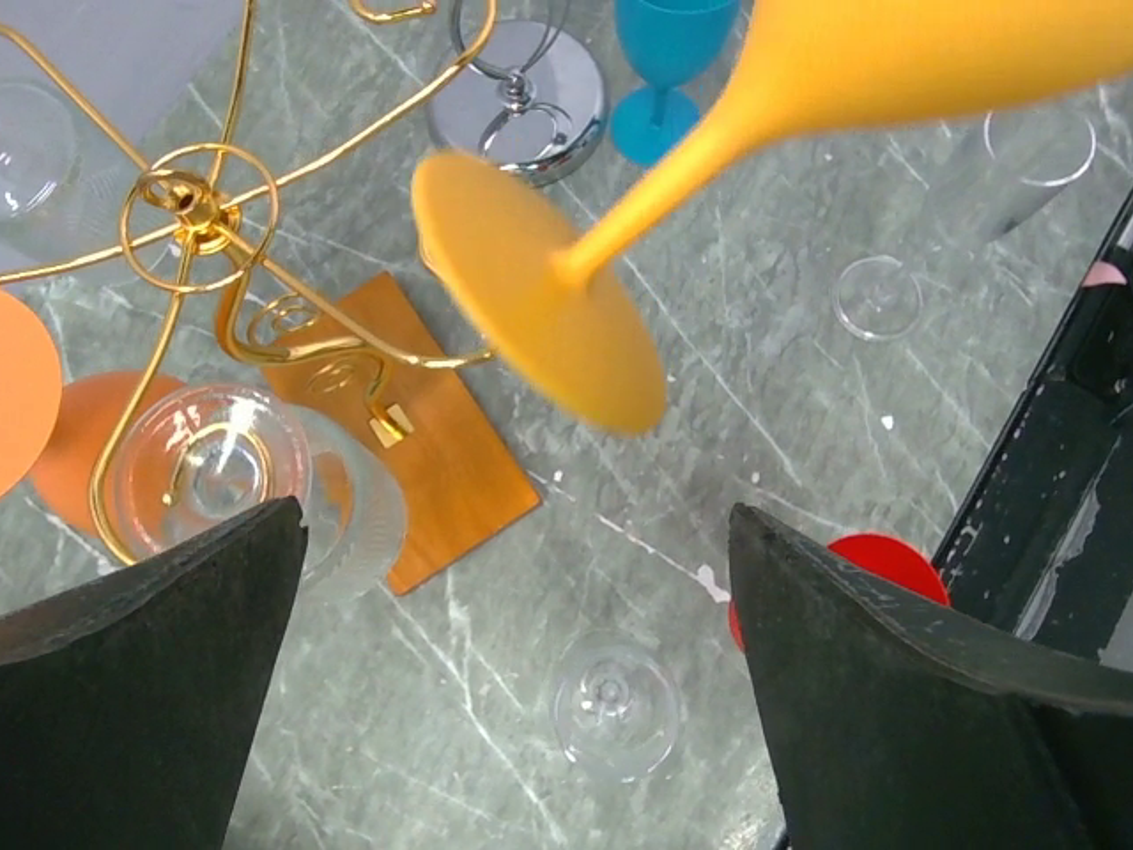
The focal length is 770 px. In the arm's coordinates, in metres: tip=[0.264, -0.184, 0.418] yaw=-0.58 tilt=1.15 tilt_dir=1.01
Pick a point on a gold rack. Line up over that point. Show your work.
Gold rack: at (170, 186)
Going straight down, the gripper lands at: (563, 606)
Error right in the image ≈ -0.120 m
Error up in the image ≈ 0.120 m
Image right, in the arm's axes = (cos(yaw), sin(yaw)) = (cos(-0.58), sin(-0.58)) = (0.836, -0.548)
Image up, in the arm's axes = (-sin(yaw), cos(yaw)) = (0.548, 0.836)
Move = error right × image right + error up × image up = -0.120 × (0.836, -0.548) + 0.120 × (0.548, 0.836) = (-0.035, 0.166) m
New position = tip + move = (0.264, -0.184) + (-0.035, 0.166) = (0.229, -0.018) m
Length of the move = √((-0.035)² + 0.166²) = 0.170 m
Lined up already (within 0.02 m)? 0.170 ≥ 0.02, so no
